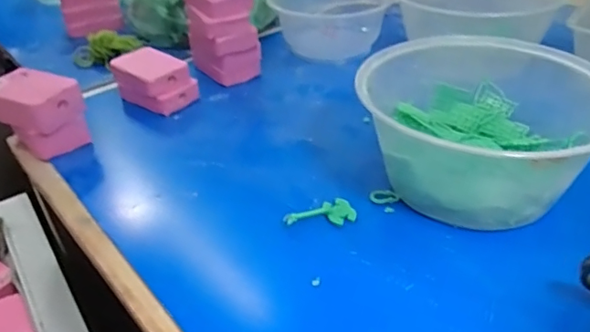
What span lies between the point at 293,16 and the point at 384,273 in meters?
0.348

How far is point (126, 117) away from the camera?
0.490 metres

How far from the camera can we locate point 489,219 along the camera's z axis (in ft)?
1.102

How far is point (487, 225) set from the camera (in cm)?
33.8

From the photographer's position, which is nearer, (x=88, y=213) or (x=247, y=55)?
(x=88, y=213)

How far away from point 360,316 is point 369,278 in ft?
0.090

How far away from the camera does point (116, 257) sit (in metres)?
0.340

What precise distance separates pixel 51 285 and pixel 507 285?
0.423 m

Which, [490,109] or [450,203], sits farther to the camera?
[490,109]

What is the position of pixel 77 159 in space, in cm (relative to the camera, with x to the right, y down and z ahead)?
(-18.1, -0.6, 43.8)

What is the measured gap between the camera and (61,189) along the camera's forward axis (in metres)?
0.408

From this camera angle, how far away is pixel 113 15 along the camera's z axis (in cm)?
68.2

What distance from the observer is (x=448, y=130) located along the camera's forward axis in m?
0.391

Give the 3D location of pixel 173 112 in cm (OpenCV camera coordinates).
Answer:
(-11.2, -4.9, 48.6)

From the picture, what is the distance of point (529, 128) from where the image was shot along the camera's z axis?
403 millimetres

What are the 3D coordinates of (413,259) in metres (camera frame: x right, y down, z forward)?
(0.073, 0.058, 0.326)

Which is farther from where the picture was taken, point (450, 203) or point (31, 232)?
point (31, 232)

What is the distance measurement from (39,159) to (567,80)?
40.9 cm

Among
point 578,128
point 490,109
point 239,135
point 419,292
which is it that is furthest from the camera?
point 239,135

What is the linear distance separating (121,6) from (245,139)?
1.119 ft

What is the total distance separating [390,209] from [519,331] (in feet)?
0.379

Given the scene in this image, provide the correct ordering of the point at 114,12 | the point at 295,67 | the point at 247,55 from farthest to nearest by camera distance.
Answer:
the point at 114,12 → the point at 295,67 → the point at 247,55

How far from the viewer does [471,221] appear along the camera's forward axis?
1.113ft
